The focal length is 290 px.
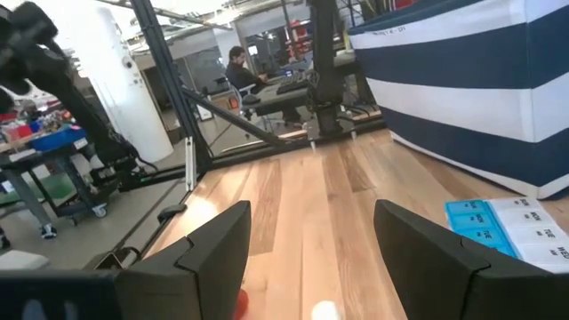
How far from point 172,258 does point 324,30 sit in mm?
623

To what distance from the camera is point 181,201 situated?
66.8 cm

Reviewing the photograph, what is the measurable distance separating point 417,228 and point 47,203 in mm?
4003

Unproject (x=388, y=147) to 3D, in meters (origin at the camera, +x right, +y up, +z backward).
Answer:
(0.222, 0.032, -0.628)

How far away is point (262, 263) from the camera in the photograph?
0.392 m

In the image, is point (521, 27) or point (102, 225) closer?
point (521, 27)

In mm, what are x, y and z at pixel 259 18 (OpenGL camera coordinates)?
(-391, 2098, -4210)

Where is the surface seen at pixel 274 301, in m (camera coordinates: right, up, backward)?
(-0.013, -0.158, -0.326)

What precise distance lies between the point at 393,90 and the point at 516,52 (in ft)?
0.780

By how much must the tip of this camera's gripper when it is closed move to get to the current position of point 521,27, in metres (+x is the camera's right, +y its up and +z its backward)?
(0.203, 0.141, -0.150)

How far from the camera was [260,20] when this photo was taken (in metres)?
4.217

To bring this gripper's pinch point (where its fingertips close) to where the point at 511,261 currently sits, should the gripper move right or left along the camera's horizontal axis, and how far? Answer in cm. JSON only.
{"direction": "right", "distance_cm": 3.8}

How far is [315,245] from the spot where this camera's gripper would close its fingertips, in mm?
304

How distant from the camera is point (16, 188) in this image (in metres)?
2.722

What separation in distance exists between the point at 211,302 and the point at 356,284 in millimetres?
286

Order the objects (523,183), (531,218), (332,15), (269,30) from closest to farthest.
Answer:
(531,218) → (523,183) → (332,15) → (269,30)

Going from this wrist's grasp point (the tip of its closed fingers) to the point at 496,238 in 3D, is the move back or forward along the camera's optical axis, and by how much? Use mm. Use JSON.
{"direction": "forward", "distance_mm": 171}

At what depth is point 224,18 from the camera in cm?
421.0

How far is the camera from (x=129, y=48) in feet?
12.091

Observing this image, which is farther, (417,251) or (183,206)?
(183,206)

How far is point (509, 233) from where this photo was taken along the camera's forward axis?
0.281 meters

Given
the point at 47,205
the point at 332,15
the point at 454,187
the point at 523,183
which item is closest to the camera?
the point at 523,183

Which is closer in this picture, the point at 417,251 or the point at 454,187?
the point at 417,251

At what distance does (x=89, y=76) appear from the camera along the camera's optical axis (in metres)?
3.571

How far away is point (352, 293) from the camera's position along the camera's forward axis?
0.308 m

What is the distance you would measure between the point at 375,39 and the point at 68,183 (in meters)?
3.667

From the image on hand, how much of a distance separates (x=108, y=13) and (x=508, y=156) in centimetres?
436.2
